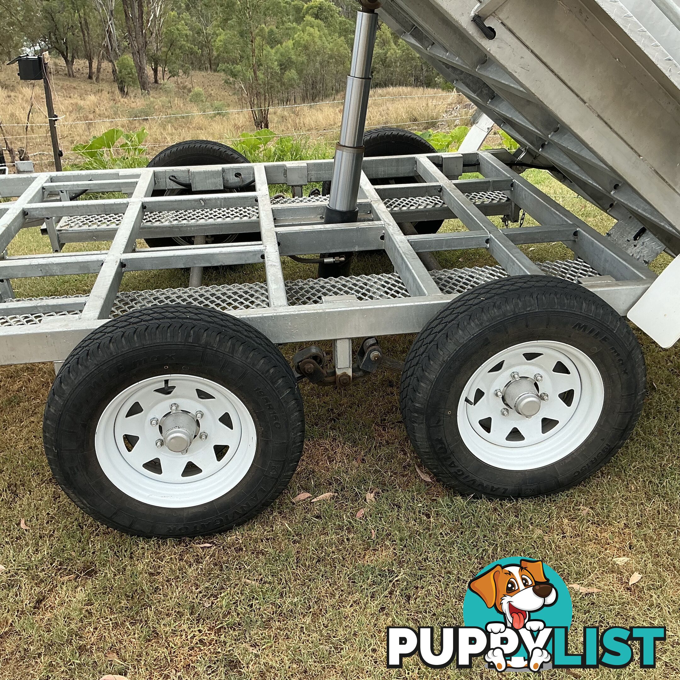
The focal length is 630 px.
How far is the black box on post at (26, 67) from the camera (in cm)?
646.5
